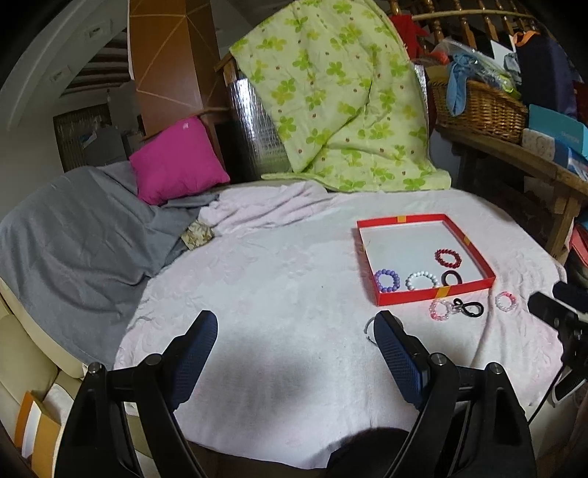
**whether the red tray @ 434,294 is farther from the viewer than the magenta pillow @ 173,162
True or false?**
false

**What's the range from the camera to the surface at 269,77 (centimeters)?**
83.8 centimeters

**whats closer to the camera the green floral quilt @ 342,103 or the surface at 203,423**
the surface at 203,423

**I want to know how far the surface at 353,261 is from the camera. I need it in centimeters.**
48.4 centimeters

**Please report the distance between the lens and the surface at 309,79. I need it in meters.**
0.827 meters

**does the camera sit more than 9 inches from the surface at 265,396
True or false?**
true

